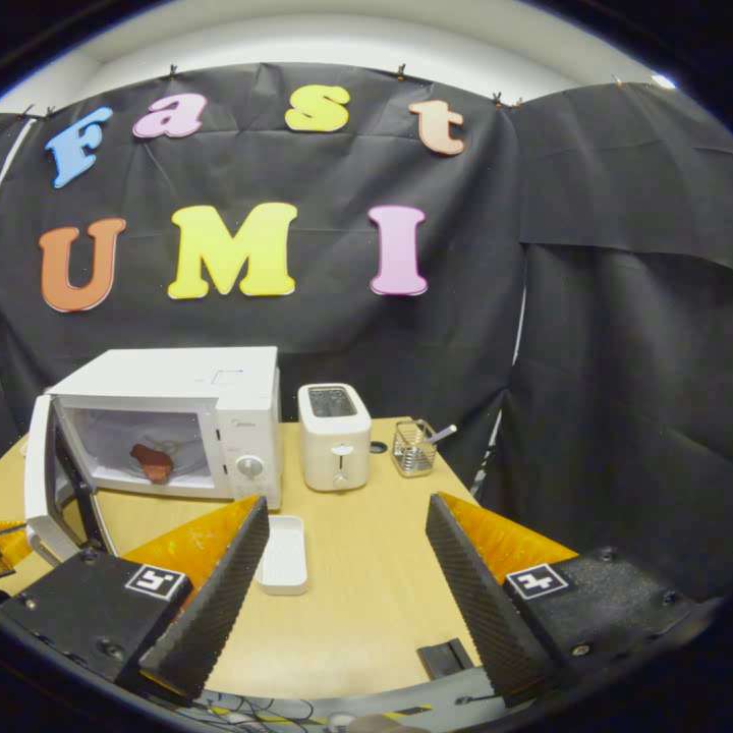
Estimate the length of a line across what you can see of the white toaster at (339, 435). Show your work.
Real span ≈ 12.2 cm
Opposite edges: (301, 438), (369, 434)
Apparent span = √((369 - 301)² + (438 - 434)²) = 68 px
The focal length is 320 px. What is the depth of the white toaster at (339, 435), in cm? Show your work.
Distance from the camera = focal length · real span / apparent span = 320 · 12.2 / 68 = 57.4 cm
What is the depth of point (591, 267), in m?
0.617
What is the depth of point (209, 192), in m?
0.741
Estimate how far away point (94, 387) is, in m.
0.446
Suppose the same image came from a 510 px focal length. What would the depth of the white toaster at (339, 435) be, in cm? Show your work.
Distance from the camera = focal length · real span / apparent span = 510 · 12.2 / 68 = 91.5 cm
